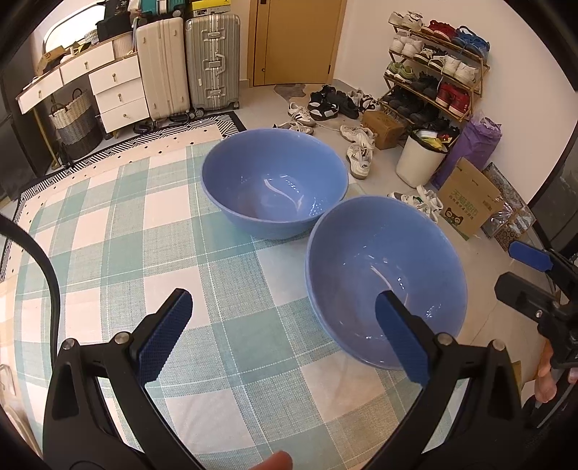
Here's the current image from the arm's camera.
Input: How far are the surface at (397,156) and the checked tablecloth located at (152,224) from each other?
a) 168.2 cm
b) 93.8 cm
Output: a)
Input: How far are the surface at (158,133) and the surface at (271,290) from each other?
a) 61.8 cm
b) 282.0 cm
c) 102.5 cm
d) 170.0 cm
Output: d)
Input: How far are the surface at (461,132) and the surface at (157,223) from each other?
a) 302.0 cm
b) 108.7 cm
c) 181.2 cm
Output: c)
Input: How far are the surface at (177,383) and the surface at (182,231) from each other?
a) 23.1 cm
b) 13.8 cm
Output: a)
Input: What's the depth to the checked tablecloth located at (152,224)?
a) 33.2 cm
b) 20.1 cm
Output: a)
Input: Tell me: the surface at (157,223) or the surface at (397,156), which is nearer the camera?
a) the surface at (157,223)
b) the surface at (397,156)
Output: a)
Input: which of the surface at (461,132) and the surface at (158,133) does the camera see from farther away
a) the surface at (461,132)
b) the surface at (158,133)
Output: b)
